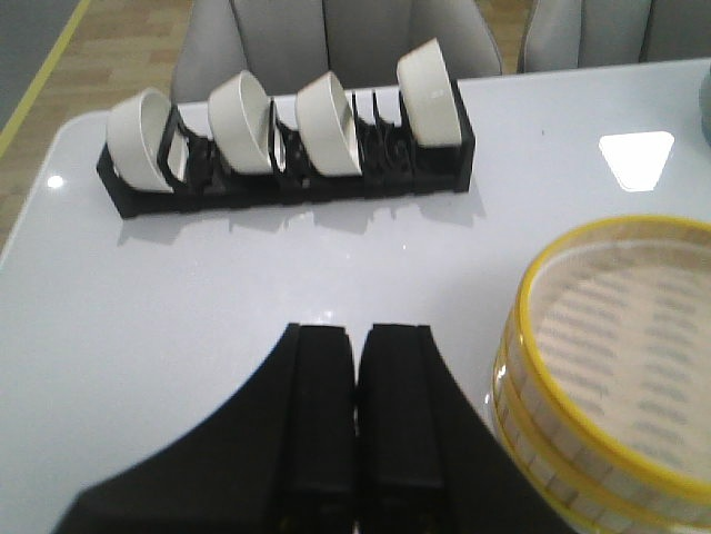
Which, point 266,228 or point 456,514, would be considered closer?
point 456,514

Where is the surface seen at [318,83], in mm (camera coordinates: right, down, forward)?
(-41, -168, 580)

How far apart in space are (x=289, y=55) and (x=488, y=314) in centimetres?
55.3

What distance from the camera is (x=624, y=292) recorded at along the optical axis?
0.417 meters

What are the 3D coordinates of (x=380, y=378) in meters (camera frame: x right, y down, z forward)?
(0.004, 0.024, 0.094)

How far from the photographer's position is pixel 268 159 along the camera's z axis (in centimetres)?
59.7

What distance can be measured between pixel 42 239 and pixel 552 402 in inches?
21.70

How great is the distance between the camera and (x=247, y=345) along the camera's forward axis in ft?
1.674

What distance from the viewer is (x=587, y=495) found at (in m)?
0.356

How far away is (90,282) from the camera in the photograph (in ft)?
1.863

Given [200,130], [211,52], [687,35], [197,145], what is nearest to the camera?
[197,145]

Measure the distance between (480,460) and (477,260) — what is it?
1.637 ft

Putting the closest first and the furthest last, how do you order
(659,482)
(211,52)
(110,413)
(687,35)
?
(659,482) < (110,413) < (211,52) < (687,35)

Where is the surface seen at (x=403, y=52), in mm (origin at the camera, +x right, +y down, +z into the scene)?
(76, -303, 875)

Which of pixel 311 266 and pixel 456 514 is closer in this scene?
pixel 456 514

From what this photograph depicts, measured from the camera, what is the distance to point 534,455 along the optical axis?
38.5cm

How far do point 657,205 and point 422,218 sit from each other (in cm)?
25.6

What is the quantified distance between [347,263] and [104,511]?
50.9cm

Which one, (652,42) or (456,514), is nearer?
(456,514)

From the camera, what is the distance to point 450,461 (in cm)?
7.6

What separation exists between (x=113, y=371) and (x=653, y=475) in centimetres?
43.2

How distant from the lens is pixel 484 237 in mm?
583

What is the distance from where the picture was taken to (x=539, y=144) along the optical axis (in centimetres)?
68.1
